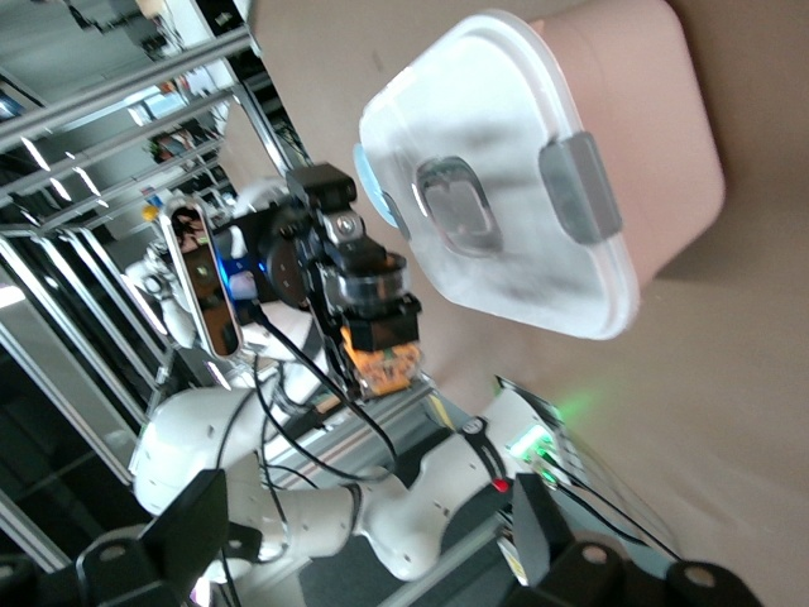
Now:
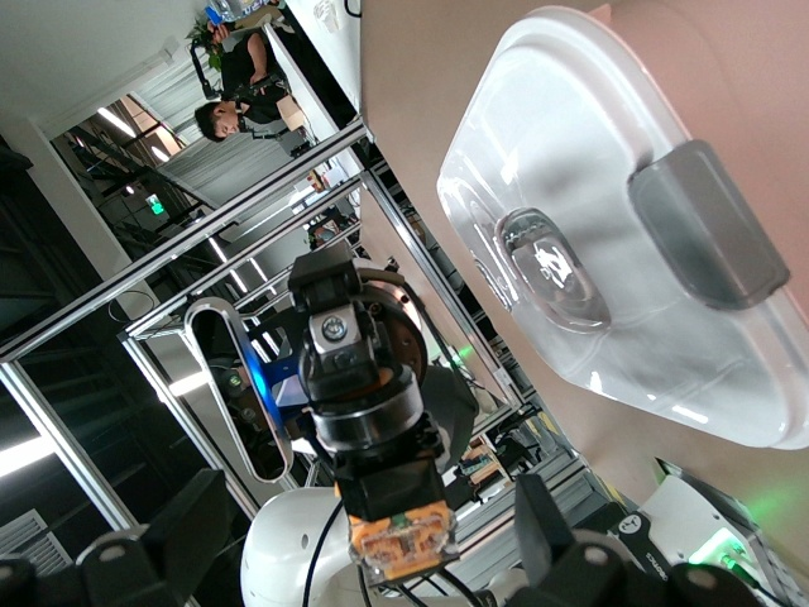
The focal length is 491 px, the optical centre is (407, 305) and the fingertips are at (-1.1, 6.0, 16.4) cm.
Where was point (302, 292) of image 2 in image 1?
[316, 197]
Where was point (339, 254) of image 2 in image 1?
[341, 171]
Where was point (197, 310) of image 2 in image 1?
[175, 206]
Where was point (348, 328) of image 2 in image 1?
[356, 225]
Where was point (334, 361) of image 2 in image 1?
[347, 247]
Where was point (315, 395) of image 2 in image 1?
[346, 266]
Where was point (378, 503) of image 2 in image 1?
[379, 340]
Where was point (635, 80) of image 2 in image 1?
[555, 81]
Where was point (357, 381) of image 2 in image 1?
[375, 260]
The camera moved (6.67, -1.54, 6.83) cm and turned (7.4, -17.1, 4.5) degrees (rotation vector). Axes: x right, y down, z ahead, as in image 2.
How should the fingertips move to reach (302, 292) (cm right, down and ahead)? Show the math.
Match in image 1: (316, 197)
Lens distortion: small
Corrected for the turn = (316, 197) rotated by (-7.4, 17.1, -4.5) degrees = (459, 265)
Disparity in x = 459 - 302 = 157 px
Pixels from centre = 459 - 407 = 52 px
Depth = (focal length * move right - pixels from centre * move ahead) / disparity = (491 * 6.67 - 52 * 6.83) / 157 = (3274.97 - 355.16) / 157 = 2919.81 / 157 = 18.6 cm
Right of the camera = (x - centre x) * depth / focal length = (302 - 407) * 18.6 / 491 = -4.0 cm
Down from the camera = (y - centre y) * depth / focal length = (292 - 305) * 18.6 / 491 = -0.5 cm
From the fingertips = (right, down, depth) - fingertips = (-4.0, -0.5, 18.6) - (-1.1, 6.0, 16.4) = (-2.9, -6.5, 2.2) cm
Between the fingers? no
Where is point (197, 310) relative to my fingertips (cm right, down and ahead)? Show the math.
Match in image 1: (175, 206)
Lens distortion: small
Corrected for the turn = (175, 206) rotated by (-7.4, 17.1, -4.5) degrees = (335, 288)
Disparity in x = 335 - 197 = 138 px
Pixels from centre = 335 - 407 = -72 px
Depth = (focal length * move right - pixels from centre * move ahead) / disparity = (491 * 6.67 - (-72) * 6.83) / 138 = (3274.97 - (-491.76)) / 138 = 3766.73 / 138 = 27.3 cm
Right of the camera = (x - centre x) * depth / focal length = (197 - 407) * 27.3 / 491 = -11.7 cm
Down from the camera = (y - centre y) * depth / focal length = (310 - 305) * 27.3 / 491 = 0.3 cm
From the fingertips = (right, down, depth) - fingertips = (-11.7, 0.3, 27.3) - (-1.1, 6.0, 16.4) = (-10.6, -5.7, 10.9) cm
Between the fingers? no
